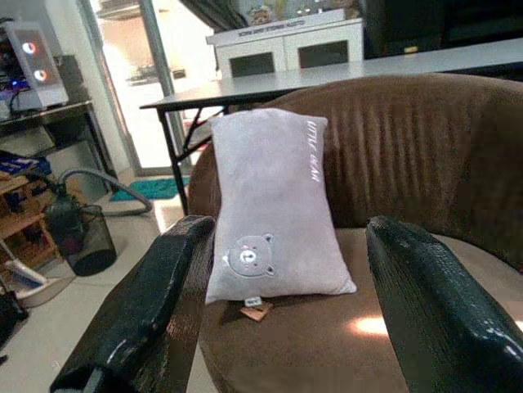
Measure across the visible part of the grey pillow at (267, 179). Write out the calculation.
Physical span ≈ 38.1 cm
Endpoints: (259, 108), (281, 295)
Span in the image = √((281 - 259)² + (295 - 108)²) = 188 px
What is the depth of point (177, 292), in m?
0.066
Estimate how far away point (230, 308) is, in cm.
63.7
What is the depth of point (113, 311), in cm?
6.2
